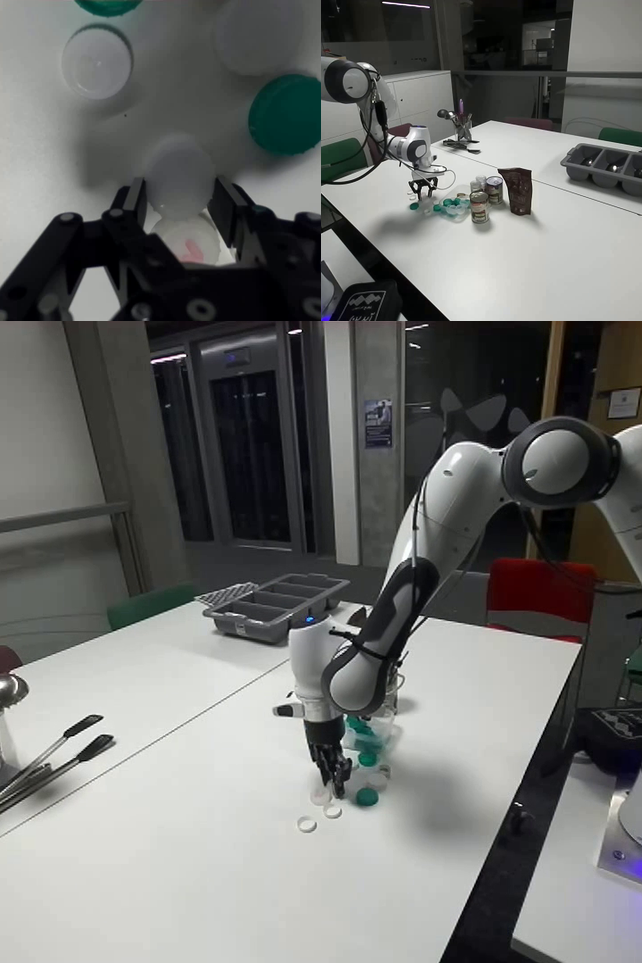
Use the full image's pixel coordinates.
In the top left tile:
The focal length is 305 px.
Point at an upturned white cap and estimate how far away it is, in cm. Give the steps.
Position in the image: (97, 64)
Endpoints: (65, 43), (128, 78)
Span in pixels = sqrt((128 - 65)^2 + (78 - 43)^2) = 72 px
Actual span ≈ 3.2 cm
Depth = focal length * actual span / span in pixels = 305 * 3.2 / 72 = 13.6 cm
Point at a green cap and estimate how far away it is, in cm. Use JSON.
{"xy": [293, 115], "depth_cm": 15.0}
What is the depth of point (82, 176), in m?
0.159
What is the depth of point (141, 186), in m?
0.152
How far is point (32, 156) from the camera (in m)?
0.153
